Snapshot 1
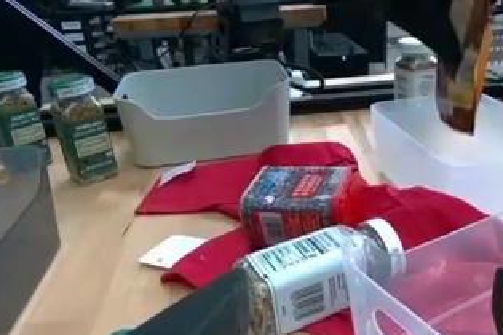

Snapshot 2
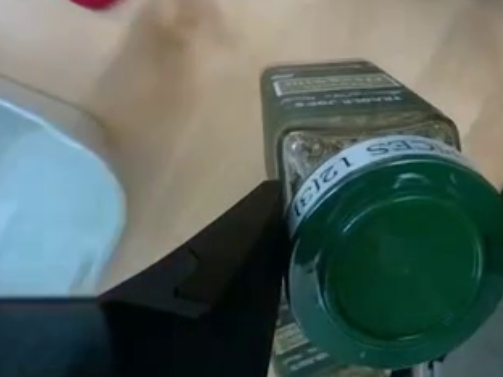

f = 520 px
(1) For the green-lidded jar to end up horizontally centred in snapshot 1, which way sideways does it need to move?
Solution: right
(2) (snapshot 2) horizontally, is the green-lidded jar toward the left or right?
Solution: right
